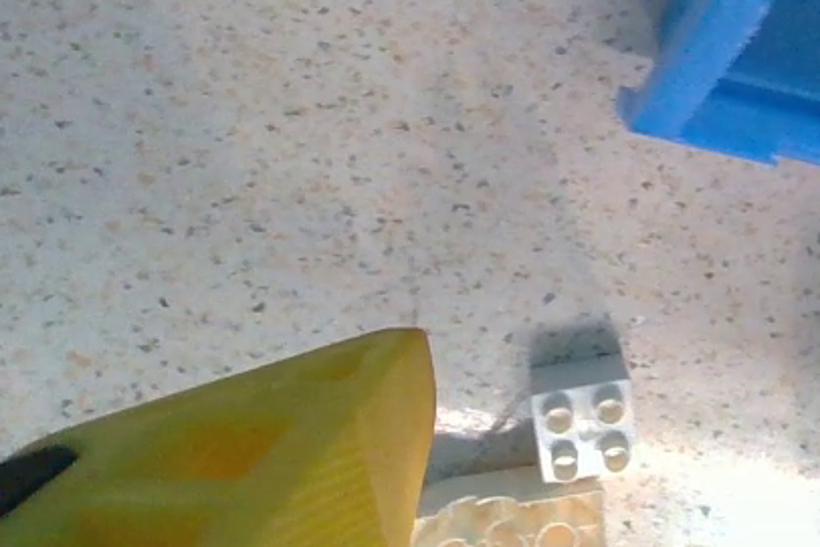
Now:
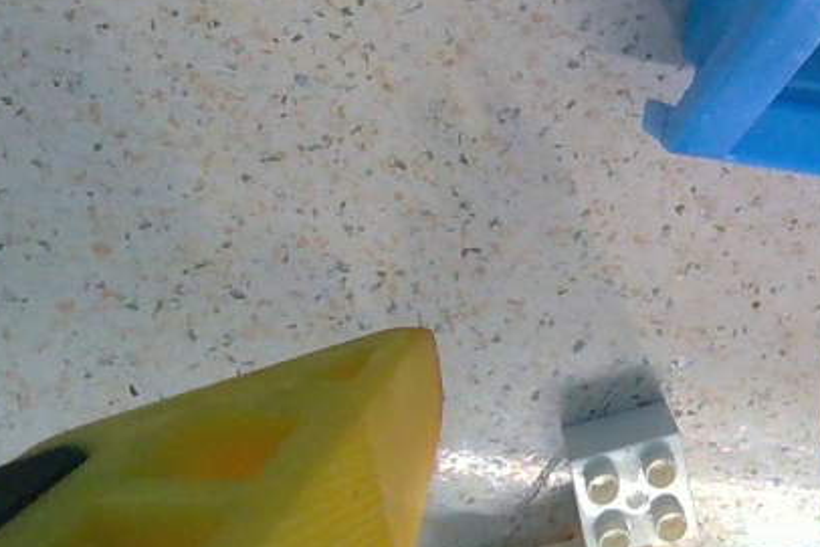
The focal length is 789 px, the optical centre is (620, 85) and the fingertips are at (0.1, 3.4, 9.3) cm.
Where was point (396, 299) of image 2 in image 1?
[393, 243]
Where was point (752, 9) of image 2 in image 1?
[692, 16]
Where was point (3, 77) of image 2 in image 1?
[73, 27]
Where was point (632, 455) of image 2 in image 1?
[587, 394]
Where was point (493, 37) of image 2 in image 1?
[493, 21]
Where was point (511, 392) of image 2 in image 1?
[487, 333]
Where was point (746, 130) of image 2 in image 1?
[688, 119]
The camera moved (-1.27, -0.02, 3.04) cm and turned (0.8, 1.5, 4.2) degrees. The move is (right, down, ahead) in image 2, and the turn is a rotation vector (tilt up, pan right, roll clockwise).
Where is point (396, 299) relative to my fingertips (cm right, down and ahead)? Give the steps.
Same point in image 1: (393, 243)
Lens distortion: small
Without the rotation = (393, 243) rotated by (-0.8, -1.5, -4.2) degrees = (383, 273)
Parallax in y = 273 − 299 = -26 px
Pixels from centre = 273 − 85 = 188 px
Depth = (focal length × move down − pixels from centre × move ahead) / parallax = (789 × (-0.02) − 188 × 3.04) / (-26) = (-15.78 − 571.52) / (-26) = -587.3 / (-26) = 22.6 cm
Right of the camera = (x − centre x) × depth / focal length = (396 − 620) × 22.6 / 789 = -6.4 cm
Down from the camera = (y − centre y) × depth / focal length = (299 − 85) × 22.6 / 789 = 6.1 cm
From the fingertips = (right, down, depth) − fingertips = (-6.4, 6.1, 22.6) − (0.1, 3.4, 9.3) = (-6.5, 2.7, 13.3) cm
Between the fingers? no
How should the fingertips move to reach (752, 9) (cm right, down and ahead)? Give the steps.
Same point in image 1: (692, 16)
Lens distortion: small
Without the rotation = (692, 16) rotated by (-0.8, -1.5, -4.2) degrees = (666, 23)
Parallax in x = 666 − 752 = -86 px
Pixels from centre = 666 − 620 = 46 px
Depth = (focal length × move right − pixels from centre × move ahead) / parallax = (789 × (-1.27) − 46 × 3.04) / (-86) = (-1002.03 − 139.84) / (-86) = -1141.87 / (-86) = 13.3 cm
Right of the camera = (x − centre x) × depth / focal length = (752 − 620) × 13.3 / 789 = 2.2 cm
Down from the camera = (y − centre y) × depth / focal length = (9 − 85) × 13.3 / 789 = -1.3 cm
From the fingertips = (right, down, depth) − fingertips = (2.2, -1.3, 13.3) − (0.1, 3.4, 9.3) = (2.1, -4.7, 4.0) cm
Between the fingers? no
